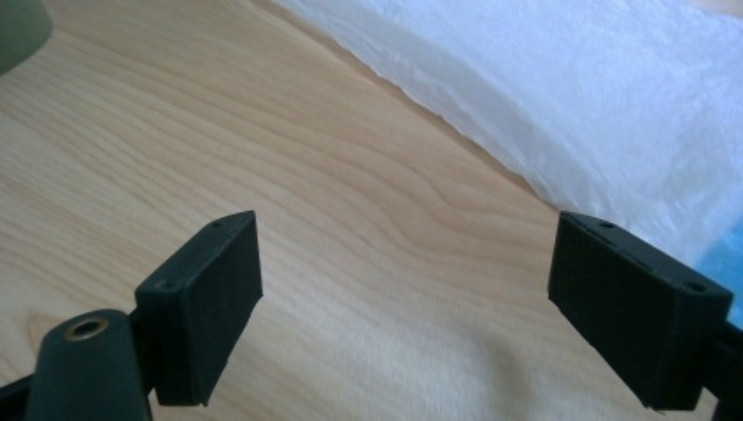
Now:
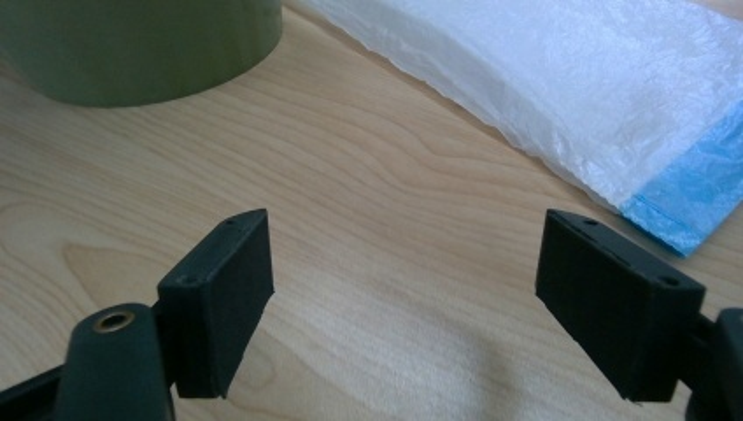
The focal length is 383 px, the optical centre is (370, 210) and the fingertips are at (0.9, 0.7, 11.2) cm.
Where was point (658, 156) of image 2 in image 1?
[715, 217]
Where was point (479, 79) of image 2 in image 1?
[503, 118]
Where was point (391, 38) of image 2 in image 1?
[404, 64]
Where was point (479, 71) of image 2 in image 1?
[504, 108]
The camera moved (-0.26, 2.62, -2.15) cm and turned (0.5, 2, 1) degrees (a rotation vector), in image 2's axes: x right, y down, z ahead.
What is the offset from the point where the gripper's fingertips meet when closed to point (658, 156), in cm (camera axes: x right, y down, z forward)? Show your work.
Same point in image 1: (715, 217)
Lens distortion: small
With the camera's turn undone = (715, 217) rotated by (-0.5, -2, -1) degrees = (692, 214)
Disparity in y = 214 - 156 = 58 px
Pixels from centre = 214 - 210 = 4 px
Depth = (focal length * move down - pixels from centre * move ahead) / disparity = (383 * 2.62 - 4 * (-2.15)) / 58 = (1003.46 - (-8.6)) / 58 = 1012.06 / 58 = 17.4 cm
Right of the camera = (x - centre x) * depth / focal length = (658 - 370) * 17.4 / 383 = 13.1 cm
Down from the camera = (y - centre y) * depth / focal length = (156 - 210) * 17.4 / 383 = -2.5 cm
From the fingertips = (right, down, depth) - fingertips = (13.1, -2.5, 17.4) - (0.9, 0.7, 11.2) = (12.2, -3.2, 6.2) cm
Between the fingers? no
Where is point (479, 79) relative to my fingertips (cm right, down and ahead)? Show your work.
Same point in image 1: (503, 118)
Lens distortion: small
With the camera's turn undone = (503, 118) rotated by (-0.5, -2, -1) degrees = (486, 120)
Disparity in y = 120 - 79 = 41 px
Pixels from centre = 120 - 210 = -90 px
Depth = (focal length * move down - pixels from centre * move ahead) / disparity = (383 * 2.62 - (-90) * (-2.15)) / 41 = (1003.46 - 193.5) / 41 = 809.96 / 41 = 19.8 cm
Right of the camera = (x - centre x) * depth / focal length = (479 - 370) * 19.8 / 383 = 5.6 cm
Down from the camera = (y - centre y) * depth / focal length = (79 - 210) * 19.8 / 383 = -6.8 cm
From the fingertips = (right, down, depth) - fingertips = (5.6, -6.8, 19.8) - (0.9, 0.7, 11.2) = (4.7, -7.5, 8.6) cm
Between the fingers? no
